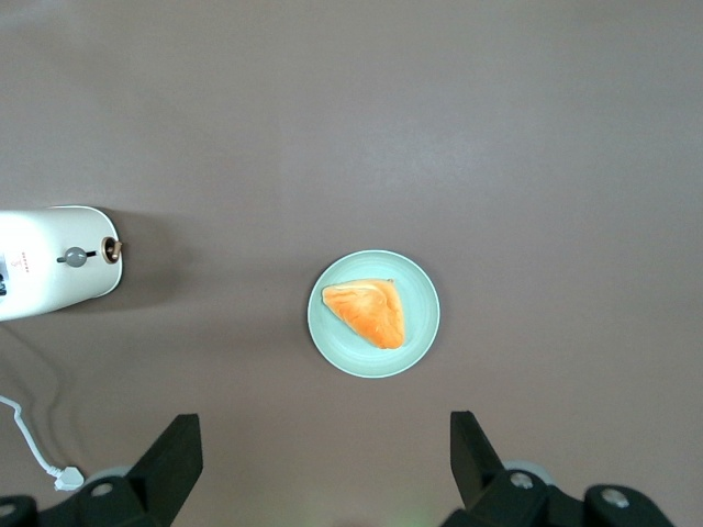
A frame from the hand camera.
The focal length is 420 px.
need distance the button at (76, 257) to the surface at (548, 427)
1) 57.8 in 2) 114.8 in 3) 29.1 in 4) 227.8 in
Answer:
3
Please tell me the depth of the button at (76, 257) as seen from the camera.
1) 10.2 in 2) 75.6 in 3) 19.9 in 4) 38.7 in
Answer:
3
When you look at this picture and think about how far things are from the camera, which would you say is nearer, the surface at (234, 23) or the surface at (493, 461)?
1) the surface at (234, 23) 2) the surface at (493, 461)
Answer:
2
I need the actual distance from the surface at (234, 23) to the surface at (460, 405), not the on-screen one.
1) 26.7 in 2) 53.1 in
Answer:
1
distance camera the surface at (606, 477)
1) 135.8 in 2) 61.8 in 3) 28.1 in 4) 12.8 in
Answer:
3
Which is further into the scene, the surface at (460, 405) or the surface at (71, 264)?
1) the surface at (460, 405) 2) the surface at (71, 264)
Answer:
1
In this picture, how far from the camera is the surface at (101, 414)?
1) 58.0 in 2) 26.7 in
Answer:
2
